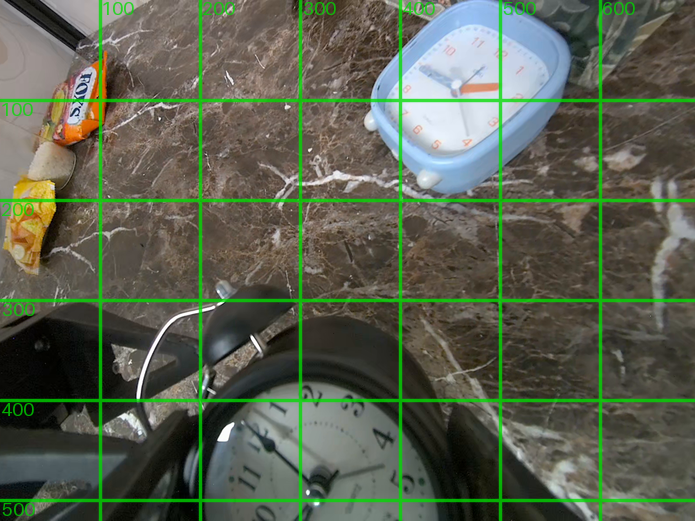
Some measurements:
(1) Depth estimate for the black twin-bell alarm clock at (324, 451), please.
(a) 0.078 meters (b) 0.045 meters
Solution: (a) 0.078 meters
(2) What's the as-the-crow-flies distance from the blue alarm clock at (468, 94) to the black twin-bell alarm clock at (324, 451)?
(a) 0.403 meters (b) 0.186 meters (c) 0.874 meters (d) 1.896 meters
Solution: (b) 0.186 meters
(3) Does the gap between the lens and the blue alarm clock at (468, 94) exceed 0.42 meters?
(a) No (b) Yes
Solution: (a) No
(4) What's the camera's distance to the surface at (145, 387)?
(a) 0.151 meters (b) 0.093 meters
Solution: (a) 0.151 meters
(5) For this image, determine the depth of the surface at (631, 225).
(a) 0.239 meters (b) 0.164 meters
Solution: (b) 0.164 meters
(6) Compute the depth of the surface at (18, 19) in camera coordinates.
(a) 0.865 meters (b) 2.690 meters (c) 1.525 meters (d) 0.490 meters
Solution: (d) 0.490 meters
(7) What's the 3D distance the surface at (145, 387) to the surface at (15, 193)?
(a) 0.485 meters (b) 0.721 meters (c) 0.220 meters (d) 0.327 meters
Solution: (a) 0.485 meters
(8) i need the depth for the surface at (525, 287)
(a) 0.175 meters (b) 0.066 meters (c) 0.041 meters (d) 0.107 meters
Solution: (a) 0.175 meters
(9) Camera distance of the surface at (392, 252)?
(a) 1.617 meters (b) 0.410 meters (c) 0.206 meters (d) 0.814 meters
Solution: (c) 0.206 meters
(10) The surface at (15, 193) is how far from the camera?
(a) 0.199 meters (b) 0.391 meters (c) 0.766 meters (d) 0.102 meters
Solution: (b) 0.391 meters
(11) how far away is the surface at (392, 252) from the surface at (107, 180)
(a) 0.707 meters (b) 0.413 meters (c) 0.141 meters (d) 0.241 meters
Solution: (b) 0.413 meters
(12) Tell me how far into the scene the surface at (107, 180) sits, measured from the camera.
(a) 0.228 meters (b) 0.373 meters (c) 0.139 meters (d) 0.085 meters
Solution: (b) 0.373 meters
